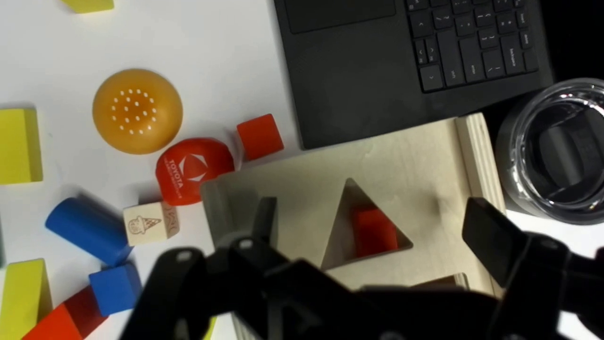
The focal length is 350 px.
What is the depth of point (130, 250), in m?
0.286
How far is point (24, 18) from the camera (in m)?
0.284
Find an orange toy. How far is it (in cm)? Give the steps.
Position in the image: (258, 131)
Opposite edges: (253, 119), (266, 155)
Size in pixels = sqrt((266 - 253)**2 + (155 - 119)**2) = 38 px
Real size ~ 3.0 cm
Depth = focal length * real size / size in pixels = 350 * 3.0 / 38 = 27.6 cm
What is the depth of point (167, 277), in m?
0.098
